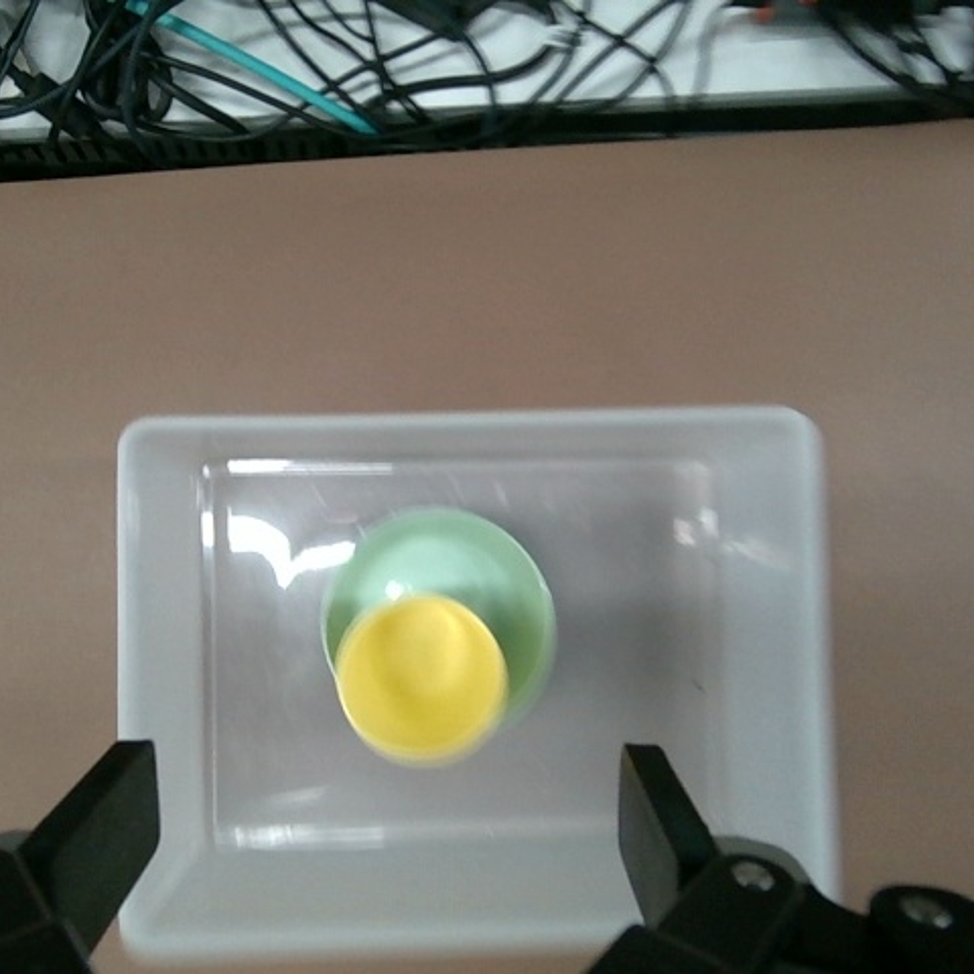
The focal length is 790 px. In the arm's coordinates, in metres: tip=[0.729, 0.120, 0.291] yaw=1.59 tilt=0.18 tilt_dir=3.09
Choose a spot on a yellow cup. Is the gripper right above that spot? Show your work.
Yellow cup: pixel (423, 680)
Where the gripper would land: (413, 668)
Error right in the picture ≈ 0.005 m
Error up in the picture ≈ -0.005 m
Picture right, in the arm's axes = (cos(yaw), sin(yaw)) = (cos(1.59), sin(1.59)) = (-0.019, 1.000)
Picture up, in the arm's axes = (-sin(yaw), cos(yaw)) = (-1.000, -0.019)
Move = error right × picture right + error up × picture up = 0.005 × (-0.019, 1.000) + (-0.005) × (-1.000, -0.019) = (0.005, 0.005) m
Target = tip + move = (0.729, 0.120) + (0.005, 0.005) = (0.734, 0.125) m
Length of the move = √(0.005² + 0.005²) = 0.007 m
Lined up (within 0.02 m)? 0.007 < 0.02, so yes
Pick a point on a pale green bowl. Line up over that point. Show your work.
Pale green bowl: pixel (461, 579)
Where the gripper would land: (413, 668)
Error right in the picture ≈ 0.025 m
Error up in the picture ≈ 0.041 m
Picture right, in the arm's axes = (cos(yaw), sin(yaw)) = (cos(1.59), sin(1.59)) = (-0.019, 1.000)
Picture up, in the arm's axes = (-sin(yaw), cos(yaw)) = (-1.000, -0.019)
Move = error right × picture right + error up × picture up = 0.025 × (-0.019, 1.000) + 0.041 × (-1.000, -0.019) = (-0.041, 0.024) m
Target = tip + move = (0.729, 0.120) + (-0.041, 0.024) = (0.688, 0.144) m
Length of the move = √((-0.041)² + 0.024²) = 0.048 m
Lined up already (within 0.02 m)? 0.048 ≥ 0.02, so no
